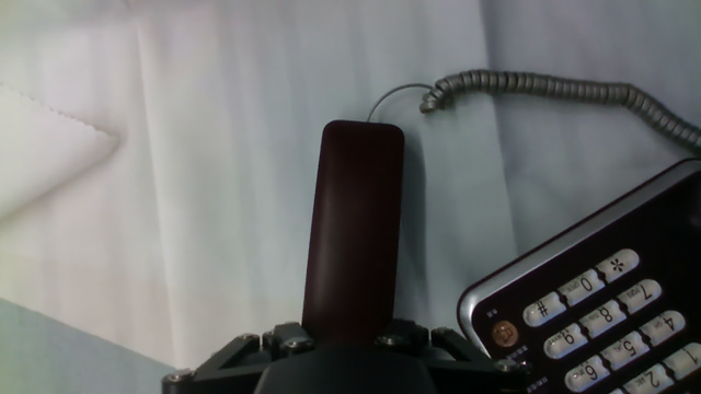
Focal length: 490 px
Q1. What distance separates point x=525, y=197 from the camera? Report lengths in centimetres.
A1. 28.7 centimetres

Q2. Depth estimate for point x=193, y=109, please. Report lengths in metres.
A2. 0.296 metres

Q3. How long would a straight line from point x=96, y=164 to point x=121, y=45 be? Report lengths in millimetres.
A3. 74 millimetres

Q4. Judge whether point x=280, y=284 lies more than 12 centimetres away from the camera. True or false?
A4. true

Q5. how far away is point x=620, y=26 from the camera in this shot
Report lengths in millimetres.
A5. 300 millimetres

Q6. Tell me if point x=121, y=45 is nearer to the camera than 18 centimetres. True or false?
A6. false

